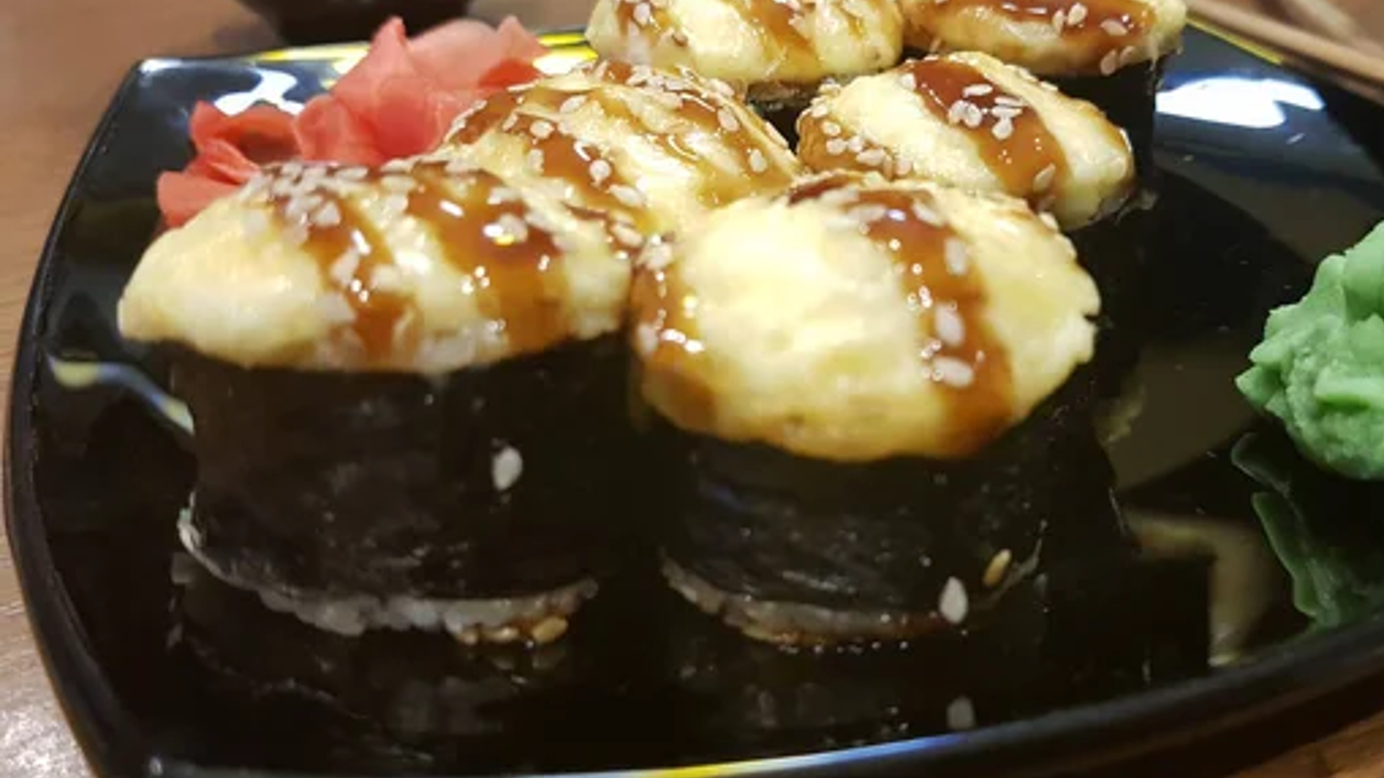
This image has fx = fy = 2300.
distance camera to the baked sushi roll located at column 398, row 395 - 214 millimeters
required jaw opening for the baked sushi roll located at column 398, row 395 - 48 millimeters
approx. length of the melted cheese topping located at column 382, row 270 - 46 millimeters
